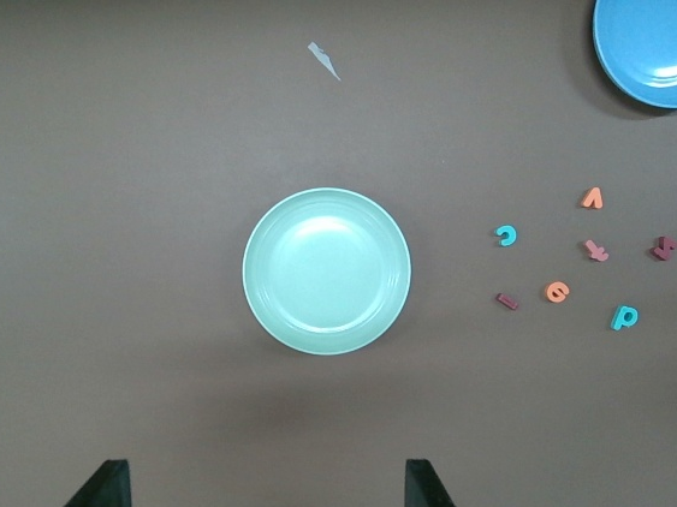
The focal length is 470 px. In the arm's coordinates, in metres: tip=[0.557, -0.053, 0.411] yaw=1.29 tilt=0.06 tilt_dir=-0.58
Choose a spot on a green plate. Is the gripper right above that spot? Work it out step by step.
Green plate: at (327, 269)
Where the gripper would land: (296, 294)
Error right in the image ≈ 0.038 m
Error up in the image ≈ 0.030 m
Image right, in the arm's axes = (cos(yaw), sin(yaw)) = (cos(1.29), sin(1.29)) = (0.277, 0.961)
Image up, in the arm's axes = (-sin(yaw), cos(yaw)) = (-0.961, 0.277)
Move = error right × image right + error up × image up = 0.038 × (0.277, 0.961) + 0.030 × (-0.961, 0.277) = (-0.018, 0.045) m
Goal = tip + move = (0.557, -0.053) + (-0.018, 0.045) = (0.539, -0.008) m
Length of the move = √((-0.018)² + 0.045²) = 0.048 m
Lined up (within 0.02 m)? 0.048 ≥ 0.02, so no
